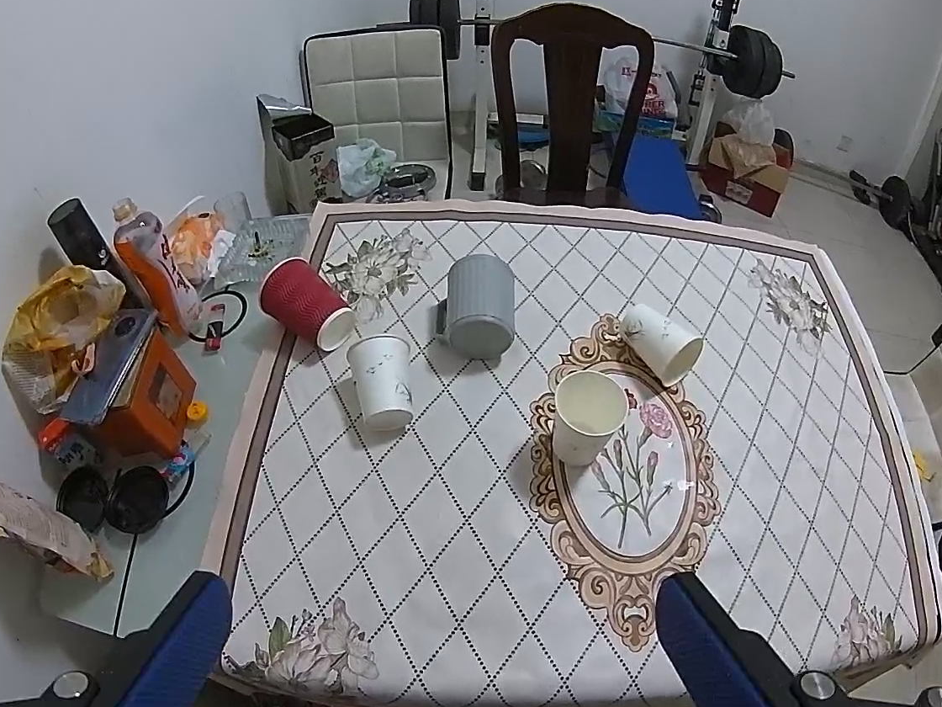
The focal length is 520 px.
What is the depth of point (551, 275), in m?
0.694
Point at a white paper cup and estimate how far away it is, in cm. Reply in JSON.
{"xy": [663, 341], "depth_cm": 55.3}
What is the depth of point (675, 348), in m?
0.541
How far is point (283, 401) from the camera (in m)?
0.608
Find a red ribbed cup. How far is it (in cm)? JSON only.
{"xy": [299, 299], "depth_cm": 60.0}
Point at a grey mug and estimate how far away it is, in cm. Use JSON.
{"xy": [476, 317], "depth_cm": 56.1}
